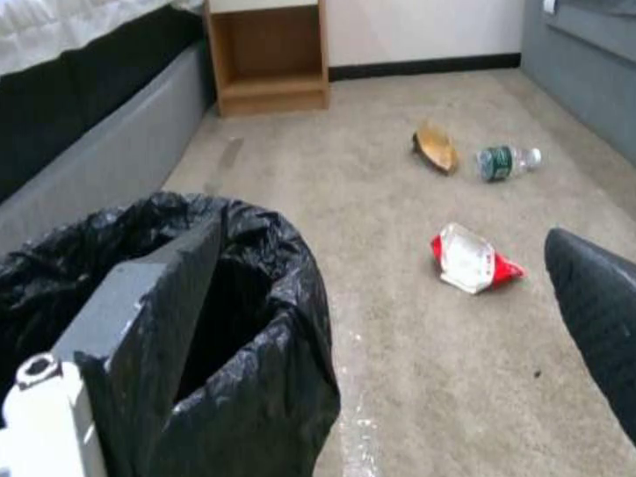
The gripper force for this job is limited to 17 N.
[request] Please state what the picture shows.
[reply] The picture shows a room with a lined black bin in the foreground, several discarded items on a beige floor, and a wooden cabinet against the far wall.
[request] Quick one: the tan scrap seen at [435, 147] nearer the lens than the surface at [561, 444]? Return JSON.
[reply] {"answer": false}
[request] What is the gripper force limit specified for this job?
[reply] The gripper force limit is 17 N.
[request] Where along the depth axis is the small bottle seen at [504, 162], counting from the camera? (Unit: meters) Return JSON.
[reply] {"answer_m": 1.016}
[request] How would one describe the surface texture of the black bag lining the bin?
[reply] Wrinkled and slightly shiny
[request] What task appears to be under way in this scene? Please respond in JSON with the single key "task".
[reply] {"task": "picking up litter from the floor and placing it in a bin"}
